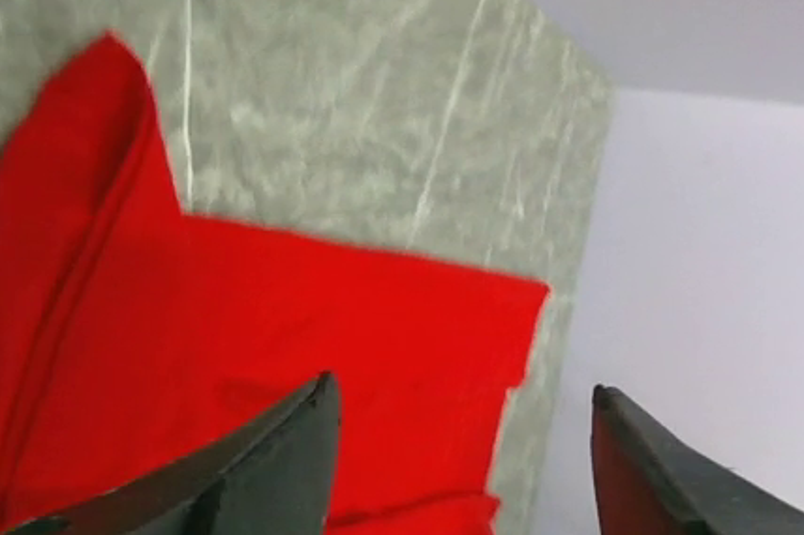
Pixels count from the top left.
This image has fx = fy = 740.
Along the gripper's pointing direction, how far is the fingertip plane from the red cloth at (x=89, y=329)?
5.2 centimeters

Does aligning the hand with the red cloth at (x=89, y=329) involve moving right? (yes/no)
no

